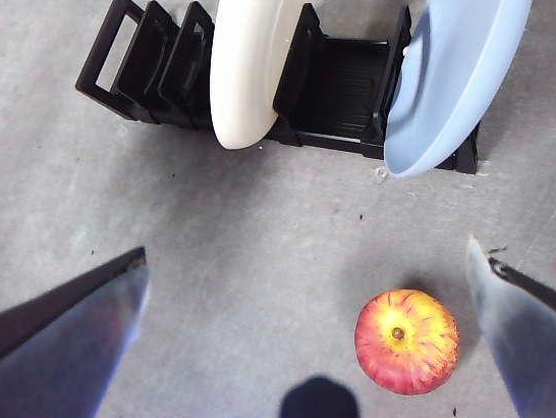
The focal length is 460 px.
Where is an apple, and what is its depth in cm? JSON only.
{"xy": [407, 333], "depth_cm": 31.0}
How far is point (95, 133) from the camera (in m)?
0.56
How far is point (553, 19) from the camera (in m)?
0.41
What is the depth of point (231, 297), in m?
0.42
